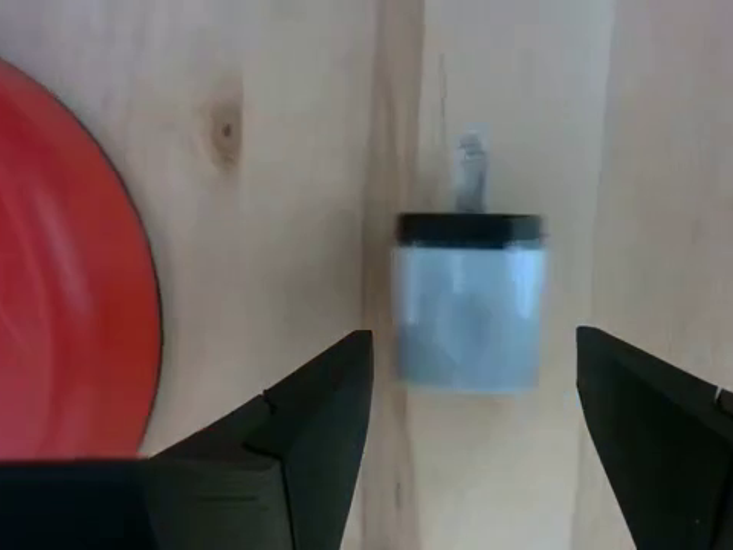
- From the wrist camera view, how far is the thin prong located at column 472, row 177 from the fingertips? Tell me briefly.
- 4.3 centimetres, roughly.
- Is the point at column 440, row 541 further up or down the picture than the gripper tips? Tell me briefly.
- In the picture, the point at column 440, row 541 appears further down.
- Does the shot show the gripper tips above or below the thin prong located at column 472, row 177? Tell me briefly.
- In the shot, the gripper tips are below the thin prong located at column 472, row 177.
